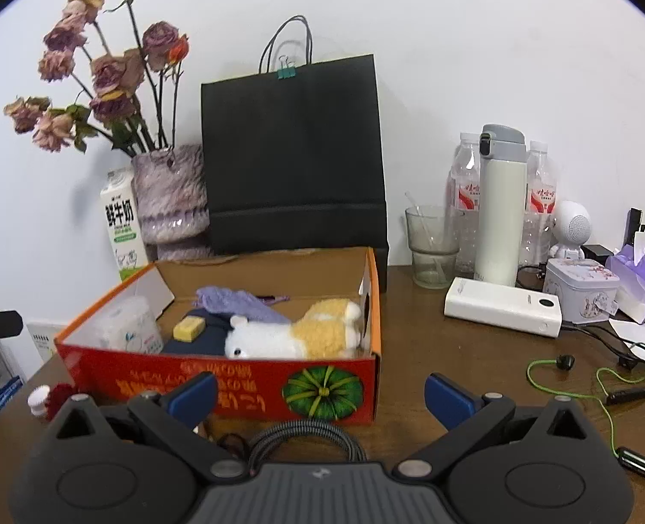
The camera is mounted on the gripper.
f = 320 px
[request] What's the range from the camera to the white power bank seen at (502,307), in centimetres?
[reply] ~32.7 cm
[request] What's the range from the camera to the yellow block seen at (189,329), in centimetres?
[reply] ~28.6 cm
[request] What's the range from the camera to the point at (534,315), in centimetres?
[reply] ~30.4 cm
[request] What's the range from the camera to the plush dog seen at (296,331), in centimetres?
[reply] ~26.3 cm
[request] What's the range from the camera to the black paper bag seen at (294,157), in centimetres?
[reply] ~41.8 cm
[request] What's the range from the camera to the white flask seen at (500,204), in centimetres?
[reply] ~35.7 cm
